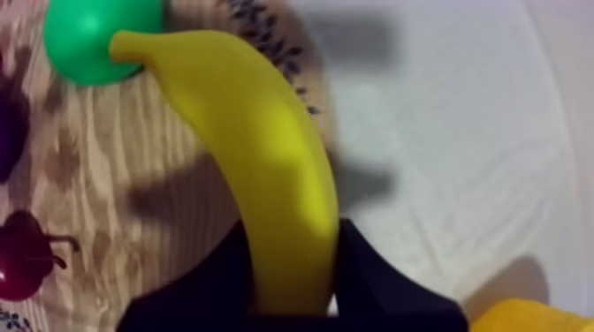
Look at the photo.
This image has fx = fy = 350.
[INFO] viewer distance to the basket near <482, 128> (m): No basket in this image
[INFO] banana (x, y): <255, 141>
